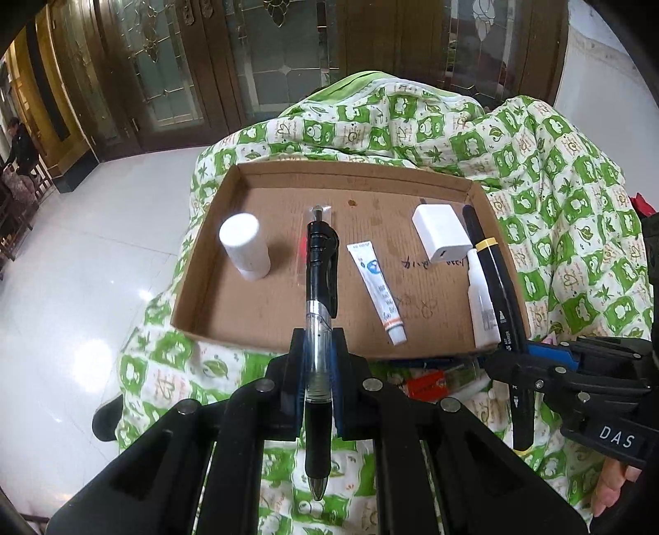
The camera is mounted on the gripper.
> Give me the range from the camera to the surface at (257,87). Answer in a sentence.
Relative to the camera, the surface at (257,87) sits at a depth of 97.0 cm.
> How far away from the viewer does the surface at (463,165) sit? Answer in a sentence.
In camera coordinates, the surface at (463,165) has a depth of 27.0 cm.
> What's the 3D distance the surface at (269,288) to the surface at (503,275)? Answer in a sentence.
The direct distance between the surface at (269,288) and the surface at (503,275) works out to 18.1 cm.
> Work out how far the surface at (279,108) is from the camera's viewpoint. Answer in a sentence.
Seen from the camera, the surface at (279,108) lies at a depth of 106.9 cm.
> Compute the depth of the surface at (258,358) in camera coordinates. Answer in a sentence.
The photo places the surface at (258,358) at a depth of 18.7 cm.
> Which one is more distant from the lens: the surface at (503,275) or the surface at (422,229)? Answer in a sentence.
Comparing the surface at (503,275) with the surface at (422,229), the object at greater depth is the surface at (422,229).
